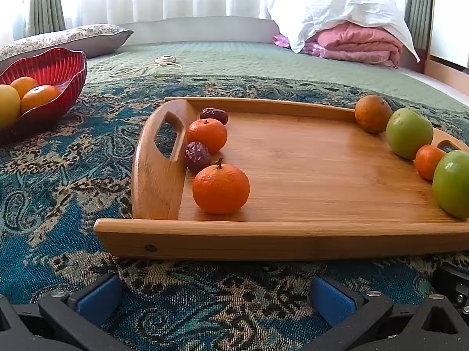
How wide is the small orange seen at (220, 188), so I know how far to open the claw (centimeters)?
3.6

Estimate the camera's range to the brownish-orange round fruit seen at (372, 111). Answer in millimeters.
310

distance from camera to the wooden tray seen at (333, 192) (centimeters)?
21.7

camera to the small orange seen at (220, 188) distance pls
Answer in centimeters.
17.7

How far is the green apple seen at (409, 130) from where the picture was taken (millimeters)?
252

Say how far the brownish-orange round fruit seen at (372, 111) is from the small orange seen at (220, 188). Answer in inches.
10.0

